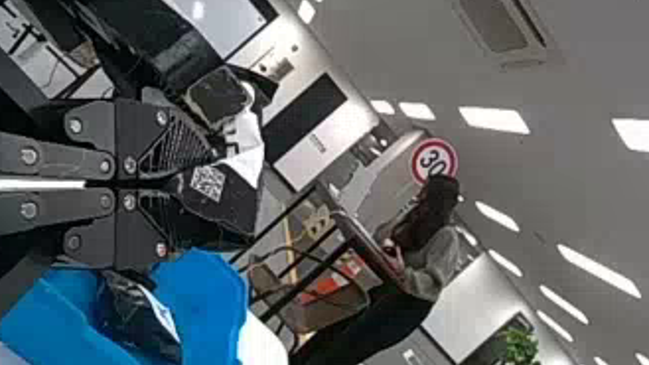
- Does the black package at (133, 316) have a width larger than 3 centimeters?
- Yes
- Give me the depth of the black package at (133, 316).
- About 44.1 centimeters
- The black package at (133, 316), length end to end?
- About 9.1 centimeters
